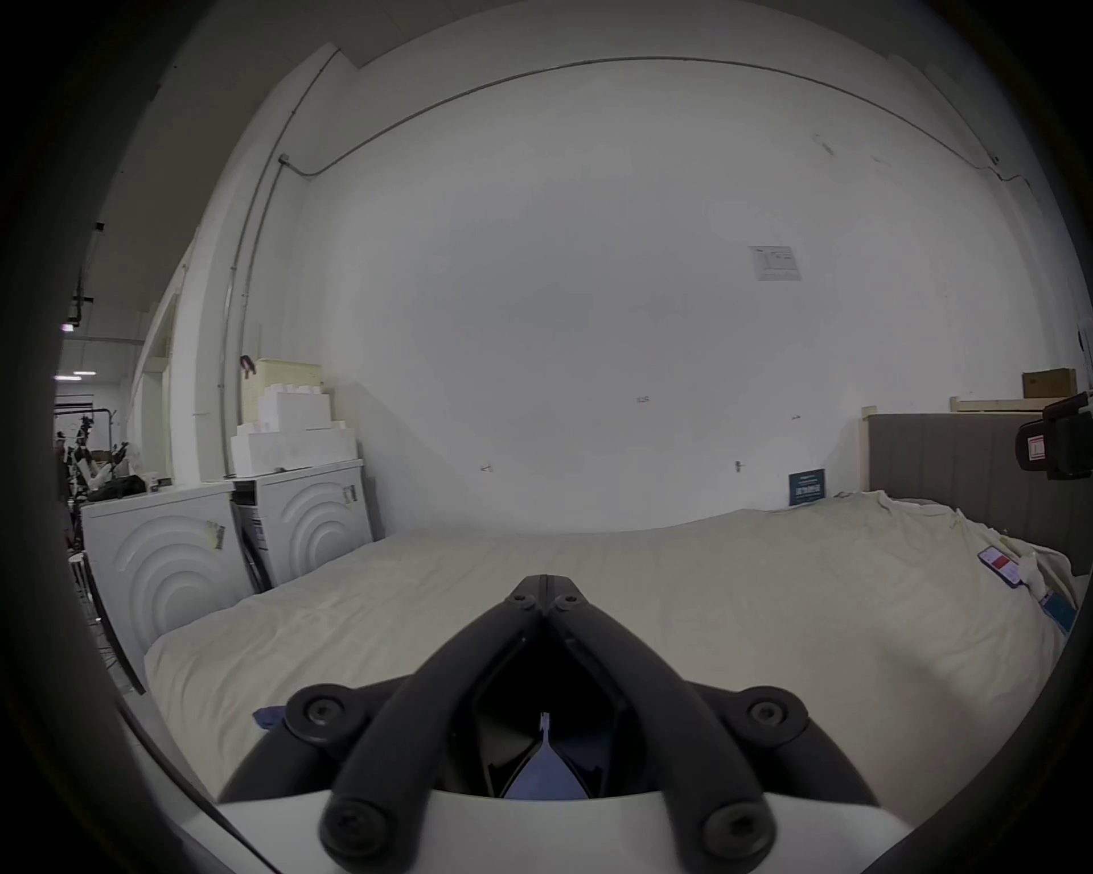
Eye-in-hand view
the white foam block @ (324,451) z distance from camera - 115.4 cm
